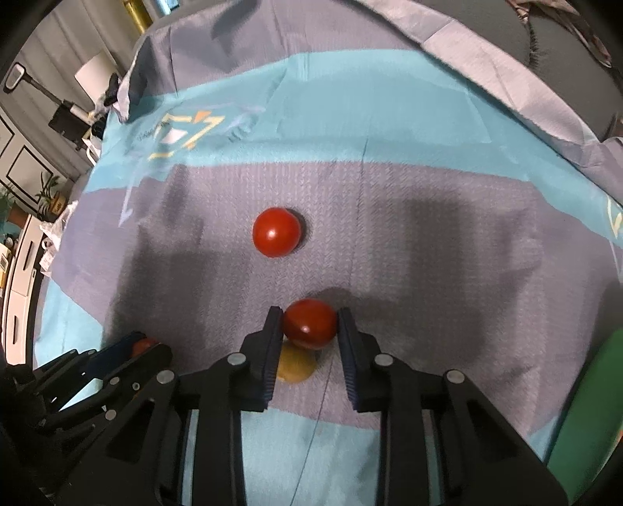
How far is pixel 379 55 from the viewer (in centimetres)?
22.0

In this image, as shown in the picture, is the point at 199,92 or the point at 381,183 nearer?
the point at 381,183

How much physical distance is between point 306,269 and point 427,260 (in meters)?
0.07

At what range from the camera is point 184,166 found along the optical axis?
180 millimetres

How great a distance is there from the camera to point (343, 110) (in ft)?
0.68

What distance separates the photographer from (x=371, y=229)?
0.14 metres

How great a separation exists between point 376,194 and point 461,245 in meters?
0.06

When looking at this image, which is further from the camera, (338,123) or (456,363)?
(338,123)

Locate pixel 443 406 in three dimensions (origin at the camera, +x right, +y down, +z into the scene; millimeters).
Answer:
(43, 51, 59)

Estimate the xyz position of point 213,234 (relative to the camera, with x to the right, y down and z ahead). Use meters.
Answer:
(-0.077, -0.016, 0.175)

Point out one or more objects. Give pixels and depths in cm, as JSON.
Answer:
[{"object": "yellow tomato", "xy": [295, 368], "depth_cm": 11.1}]

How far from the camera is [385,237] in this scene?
0.466 feet

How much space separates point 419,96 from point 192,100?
1.128 feet

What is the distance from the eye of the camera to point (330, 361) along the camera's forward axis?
0.13 meters

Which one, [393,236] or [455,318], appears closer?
[455,318]

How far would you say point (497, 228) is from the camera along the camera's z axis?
11.5cm

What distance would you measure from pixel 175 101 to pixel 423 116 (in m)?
0.42

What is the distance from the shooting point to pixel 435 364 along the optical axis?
11.1 centimetres
